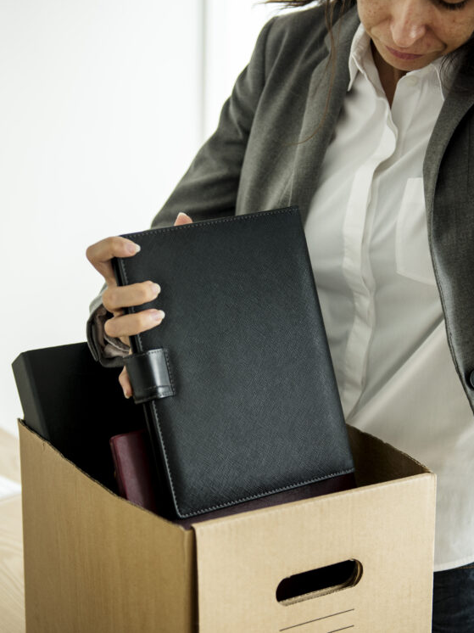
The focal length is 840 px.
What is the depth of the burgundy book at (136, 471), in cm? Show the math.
Opposite edges: (135, 431), (147, 510)
Actual size ~ 7.8 cm
Size in pixels = sqrt((147 - 135)**2 + (510 - 431)**2) = 80 px
Distance = focal length * actual size / size in pixels = 840 * 7.8 / 80 = 81.9 cm
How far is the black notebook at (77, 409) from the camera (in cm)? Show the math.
Opposite edges: (21, 353), (117, 492)
Actual size ~ 19.4 cm
Size in pixels = sqrt((117 - 21)**2 + (492 - 353)**2) = 169 px
Distance = focal length * actual size / size in pixels = 840 * 19.4 / 169 = 96.4 cm
